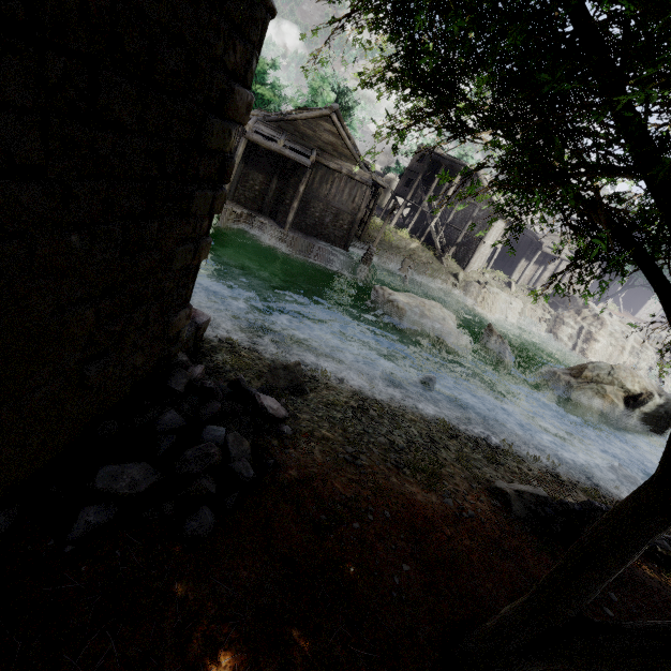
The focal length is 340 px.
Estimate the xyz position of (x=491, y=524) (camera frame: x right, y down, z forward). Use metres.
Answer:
(3.07, 3.71, 6.76)

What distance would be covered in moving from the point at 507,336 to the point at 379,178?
58.9ft

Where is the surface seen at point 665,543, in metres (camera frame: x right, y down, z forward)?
(8.09, 5.11, 8.42)

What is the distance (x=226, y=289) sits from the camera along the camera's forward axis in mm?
15692

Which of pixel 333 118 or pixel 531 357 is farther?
pixel 531 357

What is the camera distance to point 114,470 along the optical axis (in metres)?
4.30

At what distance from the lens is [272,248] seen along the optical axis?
24.4m

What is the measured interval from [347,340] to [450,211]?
93.7 ft

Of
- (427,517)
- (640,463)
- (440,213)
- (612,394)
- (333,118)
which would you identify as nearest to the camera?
(427,517)

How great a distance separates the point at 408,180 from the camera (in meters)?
39.6

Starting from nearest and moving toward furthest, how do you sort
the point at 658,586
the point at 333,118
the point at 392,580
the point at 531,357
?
the point at 392,580
the point at 658,586
the point at 333,118
the point at 531,357

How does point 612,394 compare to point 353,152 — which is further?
point 353,152

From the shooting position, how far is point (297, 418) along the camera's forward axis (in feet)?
25.9

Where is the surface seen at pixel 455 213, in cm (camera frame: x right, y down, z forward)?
(1311, -1336, 3737)

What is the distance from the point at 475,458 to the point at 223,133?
31.5 feet

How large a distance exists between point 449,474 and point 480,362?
14.6 metres

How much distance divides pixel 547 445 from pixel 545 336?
21.7 metres

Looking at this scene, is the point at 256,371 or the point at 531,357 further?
the point at 531,357

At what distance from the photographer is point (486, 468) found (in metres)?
9.21

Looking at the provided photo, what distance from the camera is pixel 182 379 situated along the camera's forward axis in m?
6.20

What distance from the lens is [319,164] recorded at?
25.3 metres

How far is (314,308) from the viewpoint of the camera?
18103mm

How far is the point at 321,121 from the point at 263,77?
77.2 ft
